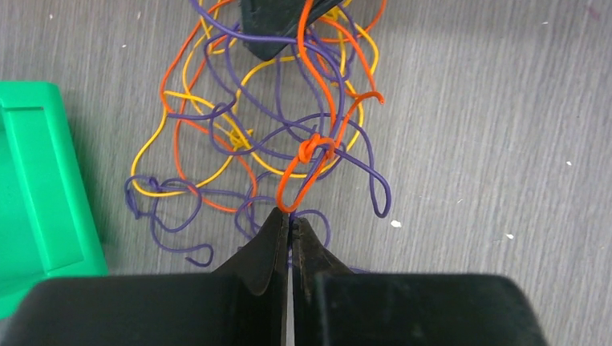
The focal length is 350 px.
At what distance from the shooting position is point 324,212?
0.679 feet

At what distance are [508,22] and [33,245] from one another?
1.078 feet

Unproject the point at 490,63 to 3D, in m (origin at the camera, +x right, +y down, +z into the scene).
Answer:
(0.102, -0.060, 0.193)

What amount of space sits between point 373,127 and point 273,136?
0.194 feet

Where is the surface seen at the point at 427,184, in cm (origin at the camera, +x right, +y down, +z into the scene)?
(6.9, 0.7, 19.9)

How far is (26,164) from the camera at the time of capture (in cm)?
18.3

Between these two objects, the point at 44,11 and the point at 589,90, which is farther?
the point at 44,11

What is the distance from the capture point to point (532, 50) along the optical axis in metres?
0.190

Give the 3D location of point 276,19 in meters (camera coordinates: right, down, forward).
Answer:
(-0.011, -0.058, 0.132)

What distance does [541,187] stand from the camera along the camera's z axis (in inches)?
7.52

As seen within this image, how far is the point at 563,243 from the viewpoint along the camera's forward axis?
0.190 m

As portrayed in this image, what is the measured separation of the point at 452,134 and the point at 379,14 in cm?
8.0

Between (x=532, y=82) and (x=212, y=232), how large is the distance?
20.4 centimetres

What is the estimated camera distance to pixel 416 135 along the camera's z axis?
19.9cm

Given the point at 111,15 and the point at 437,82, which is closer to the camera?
the point at 437,82

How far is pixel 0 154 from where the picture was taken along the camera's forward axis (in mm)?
231

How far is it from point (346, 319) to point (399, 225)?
0.178 metres

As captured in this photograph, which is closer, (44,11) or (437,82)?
(437,82)

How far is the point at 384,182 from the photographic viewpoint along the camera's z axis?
0.655ft

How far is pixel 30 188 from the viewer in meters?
0.183

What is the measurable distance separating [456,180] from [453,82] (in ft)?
0.180
